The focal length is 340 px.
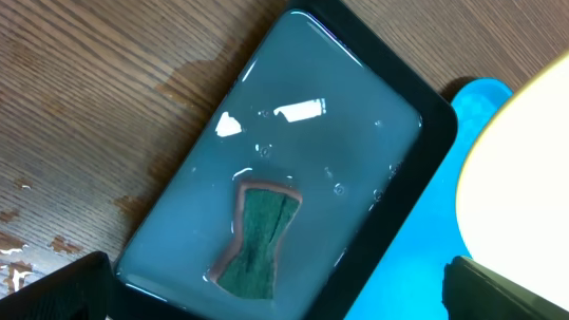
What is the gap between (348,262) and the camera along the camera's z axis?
12.44 inches

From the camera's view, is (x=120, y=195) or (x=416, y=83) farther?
(x=416, y=83)

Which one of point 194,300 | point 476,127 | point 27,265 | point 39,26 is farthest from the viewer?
point 476,127

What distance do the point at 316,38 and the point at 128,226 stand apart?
20.8cm

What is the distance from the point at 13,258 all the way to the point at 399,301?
0.342 metres

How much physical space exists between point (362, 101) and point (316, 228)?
0.392 ft

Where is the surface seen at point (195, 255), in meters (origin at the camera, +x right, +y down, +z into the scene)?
(-0.071, 0.076, 0.276)

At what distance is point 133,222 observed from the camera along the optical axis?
25.9 centimetres

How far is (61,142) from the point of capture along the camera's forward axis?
233 millimetres

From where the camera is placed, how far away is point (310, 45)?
0.275m

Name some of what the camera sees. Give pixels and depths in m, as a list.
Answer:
- sponge [255, 236]: 0.268 m

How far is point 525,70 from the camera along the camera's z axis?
365 mm

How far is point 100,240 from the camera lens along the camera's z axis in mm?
254

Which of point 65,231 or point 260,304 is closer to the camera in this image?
point 65,231

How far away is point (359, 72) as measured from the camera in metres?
0.294

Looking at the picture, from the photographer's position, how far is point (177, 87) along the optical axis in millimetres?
252

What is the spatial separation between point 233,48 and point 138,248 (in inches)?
6.66

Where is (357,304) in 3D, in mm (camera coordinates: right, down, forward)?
(72, 142, 342)
